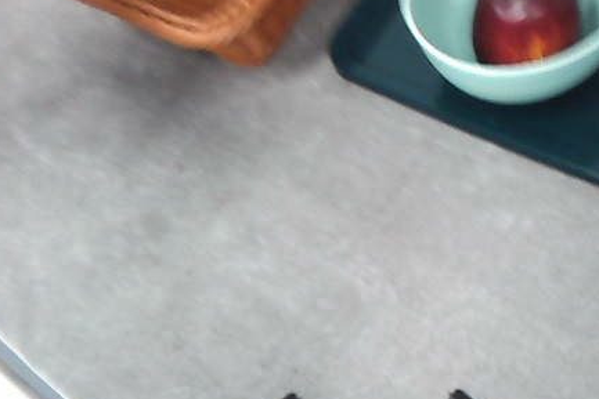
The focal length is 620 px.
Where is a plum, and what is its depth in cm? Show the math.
Location: (524, 7)
Opposite edges: (476, 8), (578, 8)
Span in pixels = 578 − 476 = 102 px
Actual span ≈ 5.2 cm
Distance = focal length × actual span / span in pixels = 620 × 5.2 / 102 = 31.6 cm
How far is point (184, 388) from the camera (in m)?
0.35
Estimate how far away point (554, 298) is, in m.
0.31
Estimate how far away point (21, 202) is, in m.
0.44
